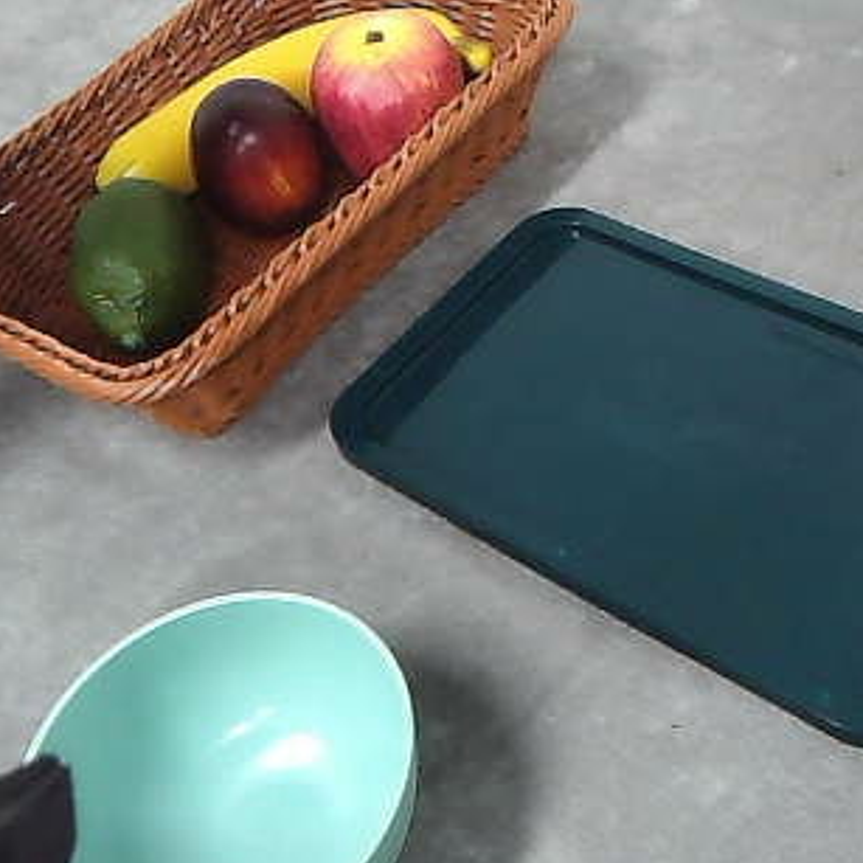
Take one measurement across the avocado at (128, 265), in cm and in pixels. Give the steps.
Actual size ≈ 5.4 cm
Endpoints: (72, 259), (209, 275)
Apparent size = √((209 - 72)² + (275 - 259)²) = 138 px
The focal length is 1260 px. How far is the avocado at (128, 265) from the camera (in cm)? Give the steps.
Depth = focal length × actual size / apparent size = 1260 × 5.4 / 138 = 49.3 cm
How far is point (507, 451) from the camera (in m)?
0.492
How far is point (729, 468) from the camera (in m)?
0.468
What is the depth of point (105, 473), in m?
0.526
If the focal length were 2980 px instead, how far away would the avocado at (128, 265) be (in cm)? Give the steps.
Depth = focal length × actual size / apparent size = 2980 × 5.4 / 138 = 116.6 cm
